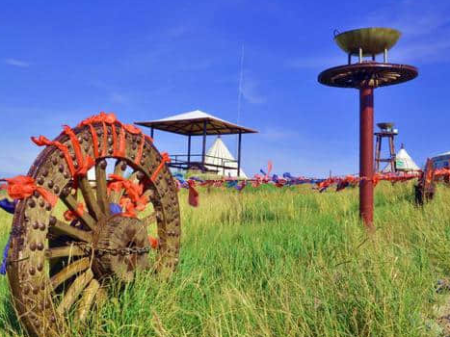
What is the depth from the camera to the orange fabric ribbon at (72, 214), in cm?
294.9
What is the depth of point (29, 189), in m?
2.393
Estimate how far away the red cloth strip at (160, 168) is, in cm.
351.3
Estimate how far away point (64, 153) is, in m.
2.596
